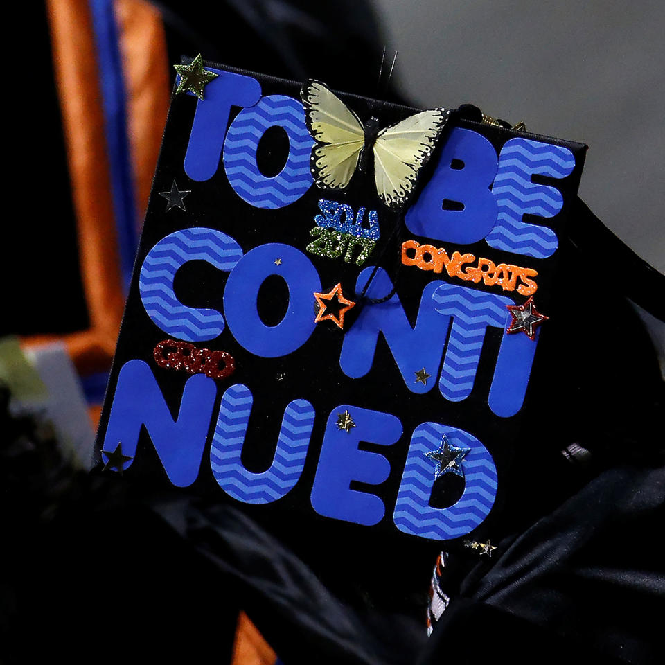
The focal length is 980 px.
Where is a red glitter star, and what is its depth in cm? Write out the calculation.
Location: (525, 318)
Edges: (529, 296), (529, 339)
Size in the image = 339 - 296 = 43 px
Real size: about 2.4 cm
Depth = focal length * real size / size in the image = 980 * 2.4 / 43 = 54.7 cm
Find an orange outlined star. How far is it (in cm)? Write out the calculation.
Location: (327, 300)
Edges: (330, 320), (338, 282)
Size in the image = sqrt((338 - 330)^2 + (320 - 282)^2) = 39 px
Real size: about 2.2 cm
Depth = focal length * real size / size in the image = 980 * 2.2 / 39 = 55.3 cm
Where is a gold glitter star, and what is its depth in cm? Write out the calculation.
Location: (194, 77)
Edges: (179, 94), (202, 58)
Size in the image = sqrt((202 - 179)^2 + (94 - 58)^2) = 43 px
Real size: about 2.5 cm
Depth = focal length * real size / size in the image = 980 * 2.5 / 43 = 57.0 cm
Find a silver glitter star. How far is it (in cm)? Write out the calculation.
Location: (448, 458)
Edges: (443, 435), (455, 474)
Size in the image = sqrt((455 - 443)^2 + (474 - 435)^2) = 41 px
Real size: about 2.4 cm
Depth = focal length * real size / size in the image = 980 * 2.4 / 41 = 57.4 cm
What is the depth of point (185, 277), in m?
0.57
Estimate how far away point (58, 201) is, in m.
0.65
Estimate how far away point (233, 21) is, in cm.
63.2
